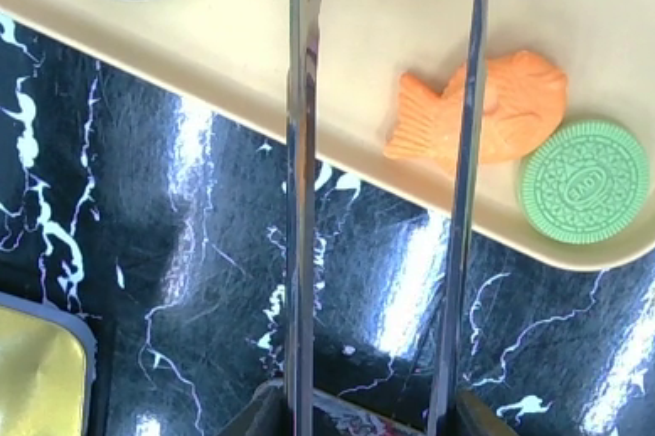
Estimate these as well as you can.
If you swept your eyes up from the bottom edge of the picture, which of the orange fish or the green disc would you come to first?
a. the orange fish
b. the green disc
b
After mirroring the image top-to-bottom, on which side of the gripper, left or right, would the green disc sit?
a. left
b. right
b
